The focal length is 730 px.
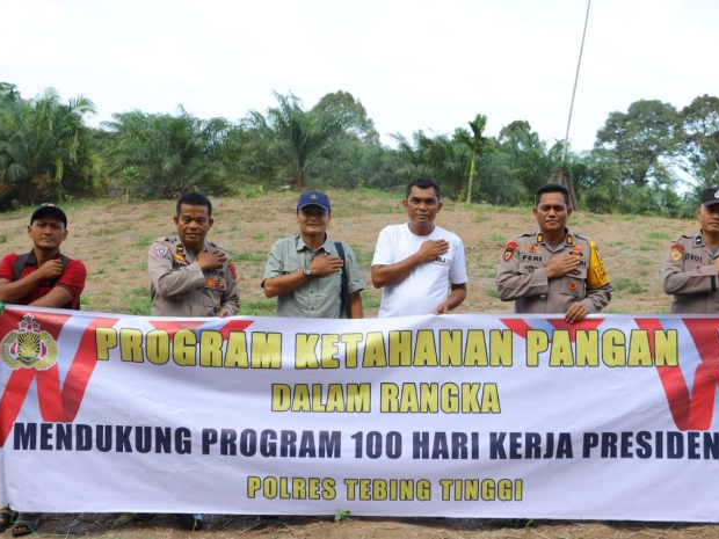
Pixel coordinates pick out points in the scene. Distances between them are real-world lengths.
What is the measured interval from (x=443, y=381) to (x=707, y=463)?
1.38 meters

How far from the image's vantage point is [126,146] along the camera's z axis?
23456mm

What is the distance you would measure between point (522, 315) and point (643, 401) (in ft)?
2.43

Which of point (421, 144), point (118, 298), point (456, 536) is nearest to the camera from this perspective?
point (456, 536)

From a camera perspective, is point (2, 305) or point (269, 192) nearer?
point (2, 305)

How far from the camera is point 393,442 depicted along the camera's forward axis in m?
3.69

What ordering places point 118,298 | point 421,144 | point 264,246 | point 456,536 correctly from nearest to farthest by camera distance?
point 456,536 → point 118,298 → point 264,246 → point 421,144

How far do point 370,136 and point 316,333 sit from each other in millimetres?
48649

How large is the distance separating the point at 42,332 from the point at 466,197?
2189cm

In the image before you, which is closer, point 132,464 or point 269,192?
point 132,464

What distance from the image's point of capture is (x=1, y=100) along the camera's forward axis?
24.7m

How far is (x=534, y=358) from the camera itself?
3.73 metres

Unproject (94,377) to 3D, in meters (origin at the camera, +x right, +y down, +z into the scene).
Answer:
(-1.36, 0.55, 3.79)

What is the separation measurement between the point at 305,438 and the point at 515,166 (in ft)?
78.5

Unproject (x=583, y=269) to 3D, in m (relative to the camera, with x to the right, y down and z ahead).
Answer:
(1.21, 0.00, 3.92)

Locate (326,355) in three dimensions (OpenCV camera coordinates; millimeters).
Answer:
(-170, 443, 3782)

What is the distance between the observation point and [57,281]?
12.9 feet

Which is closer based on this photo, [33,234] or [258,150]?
[33,234]

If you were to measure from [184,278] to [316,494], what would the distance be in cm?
129

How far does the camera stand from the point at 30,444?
377cm

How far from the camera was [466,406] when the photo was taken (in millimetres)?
3710

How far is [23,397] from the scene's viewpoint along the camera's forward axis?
3.78 metres

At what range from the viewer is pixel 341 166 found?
2664 centimetres
